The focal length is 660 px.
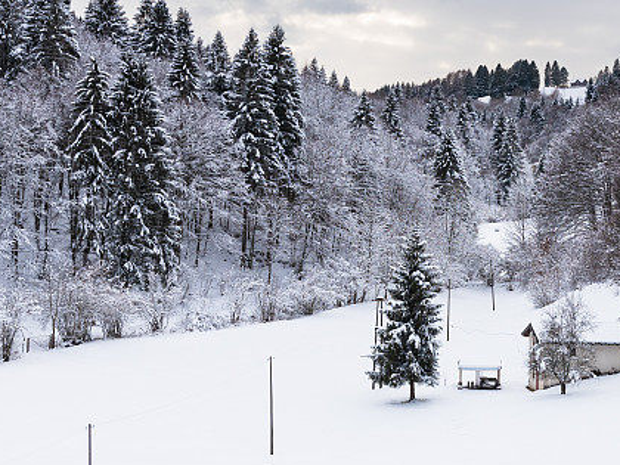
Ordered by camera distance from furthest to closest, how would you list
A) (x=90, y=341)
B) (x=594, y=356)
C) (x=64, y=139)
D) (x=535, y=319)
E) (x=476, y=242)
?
(x=476, y=242)
(x=64, y=139)
(x=535, y=319)
(x=90, y=341)
(x=594, y=356)

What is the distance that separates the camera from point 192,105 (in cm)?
6576

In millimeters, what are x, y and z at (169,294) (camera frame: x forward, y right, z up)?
(48527, -9796, -4438)

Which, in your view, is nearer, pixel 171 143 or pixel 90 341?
pixel 90 341

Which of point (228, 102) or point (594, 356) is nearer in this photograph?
point (594, 356)

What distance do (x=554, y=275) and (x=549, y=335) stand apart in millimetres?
22346

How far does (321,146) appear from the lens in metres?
70.2

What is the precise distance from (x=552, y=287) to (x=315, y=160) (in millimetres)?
27314

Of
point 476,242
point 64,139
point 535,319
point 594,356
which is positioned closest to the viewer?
point 594,356

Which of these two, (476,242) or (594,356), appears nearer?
(594,356)

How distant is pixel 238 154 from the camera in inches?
2424

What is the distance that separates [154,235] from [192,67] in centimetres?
2757

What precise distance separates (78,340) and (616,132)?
155 ft

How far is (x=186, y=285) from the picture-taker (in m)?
53.7

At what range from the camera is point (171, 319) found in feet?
158

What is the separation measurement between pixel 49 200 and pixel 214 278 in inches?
595

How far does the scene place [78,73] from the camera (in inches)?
2800

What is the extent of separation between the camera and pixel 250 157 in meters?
61.8

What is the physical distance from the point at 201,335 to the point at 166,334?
7.76ft

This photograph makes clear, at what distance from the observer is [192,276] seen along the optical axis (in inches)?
2252

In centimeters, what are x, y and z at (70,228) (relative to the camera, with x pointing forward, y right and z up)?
(5836, -1965, 30)

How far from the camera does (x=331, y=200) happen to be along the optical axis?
217ft

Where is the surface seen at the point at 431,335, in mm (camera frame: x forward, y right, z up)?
(34518, 6522, -5529)
